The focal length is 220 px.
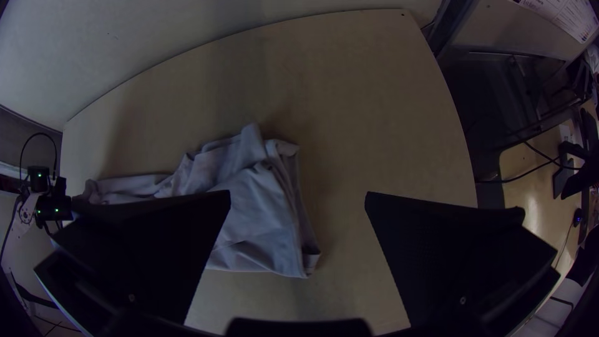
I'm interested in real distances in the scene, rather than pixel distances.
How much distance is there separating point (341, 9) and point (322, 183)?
344 mm

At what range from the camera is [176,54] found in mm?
409

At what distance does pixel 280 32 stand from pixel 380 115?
23.9 centimetres

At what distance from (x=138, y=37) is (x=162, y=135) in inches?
9.26

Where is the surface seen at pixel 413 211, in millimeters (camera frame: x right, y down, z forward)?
(41, 25, 66)

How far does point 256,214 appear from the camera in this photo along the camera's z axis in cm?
27.3

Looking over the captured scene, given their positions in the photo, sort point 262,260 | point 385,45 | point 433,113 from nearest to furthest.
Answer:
point 262,260 → point 433,113 → point 385,45

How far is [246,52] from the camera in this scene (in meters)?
0.368

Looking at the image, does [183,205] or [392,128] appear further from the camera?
[392,128]

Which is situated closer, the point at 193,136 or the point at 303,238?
the point at 303,238

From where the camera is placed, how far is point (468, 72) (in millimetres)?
514

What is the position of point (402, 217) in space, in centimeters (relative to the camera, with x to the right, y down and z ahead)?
(4.0, 2.9, 7.3)

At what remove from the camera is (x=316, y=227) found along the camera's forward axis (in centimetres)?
28.7

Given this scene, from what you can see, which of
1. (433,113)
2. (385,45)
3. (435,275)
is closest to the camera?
(435,275)

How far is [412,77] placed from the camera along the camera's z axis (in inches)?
12.50

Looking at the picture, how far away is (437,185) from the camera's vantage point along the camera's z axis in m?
0.275

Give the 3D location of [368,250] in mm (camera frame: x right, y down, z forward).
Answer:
(101, 156, 269)

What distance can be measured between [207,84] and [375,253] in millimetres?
399

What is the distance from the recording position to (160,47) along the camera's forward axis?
1.245ft

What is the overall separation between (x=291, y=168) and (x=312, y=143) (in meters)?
0.048

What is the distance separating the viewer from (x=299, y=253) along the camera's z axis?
0.820ft

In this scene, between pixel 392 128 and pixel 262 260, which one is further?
pixel 392 128

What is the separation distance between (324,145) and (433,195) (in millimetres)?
187
